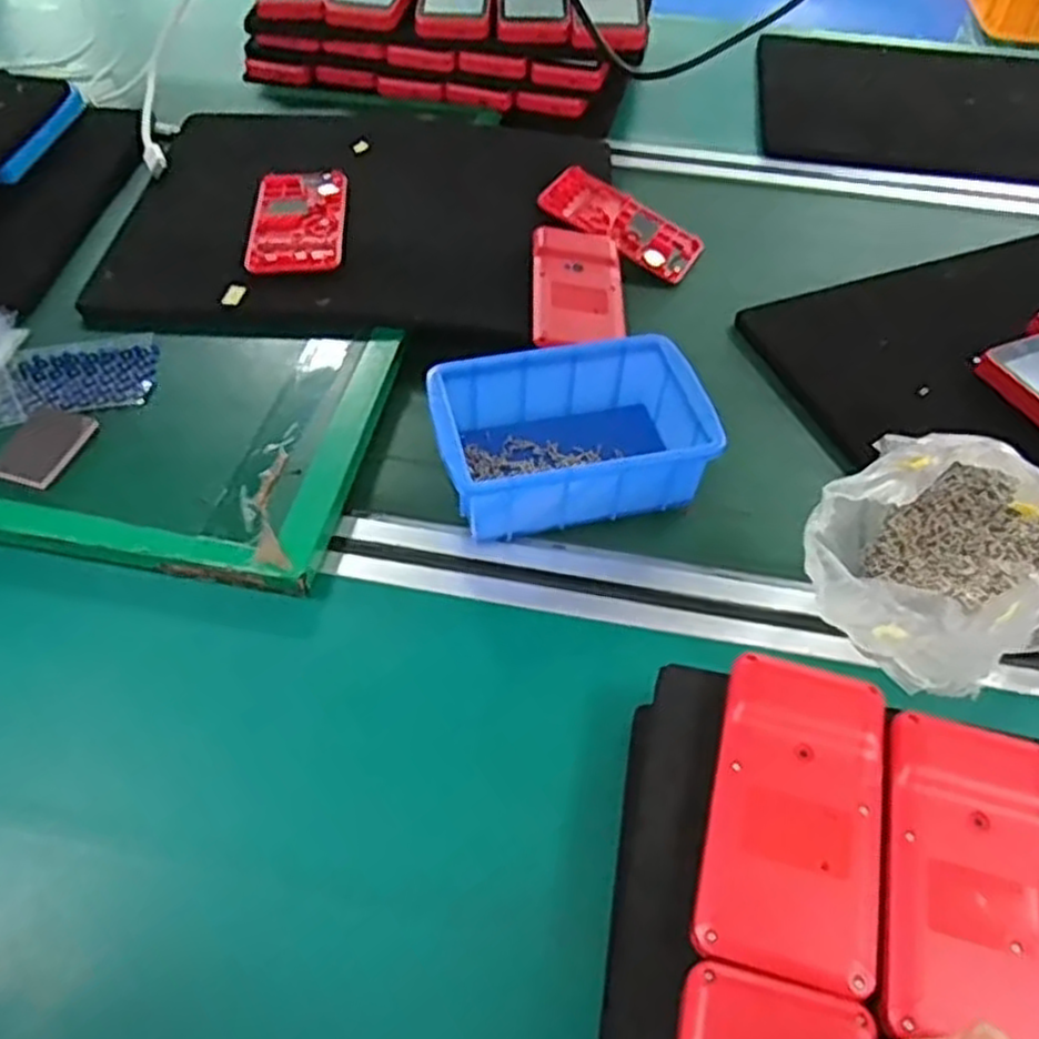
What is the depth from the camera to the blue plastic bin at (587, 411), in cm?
46.5
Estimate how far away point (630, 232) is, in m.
0.615
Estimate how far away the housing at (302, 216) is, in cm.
58.1
